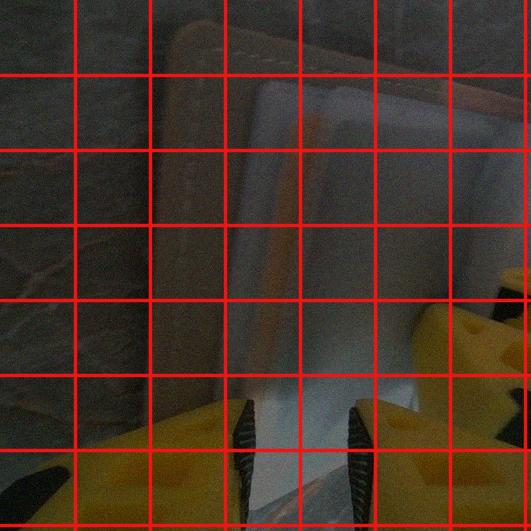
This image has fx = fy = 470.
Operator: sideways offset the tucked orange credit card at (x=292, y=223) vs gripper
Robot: 0.2 centimetres to the left
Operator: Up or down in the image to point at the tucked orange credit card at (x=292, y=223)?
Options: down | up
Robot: up
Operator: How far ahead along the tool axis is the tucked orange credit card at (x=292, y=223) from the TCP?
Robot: 0.9 centimetres
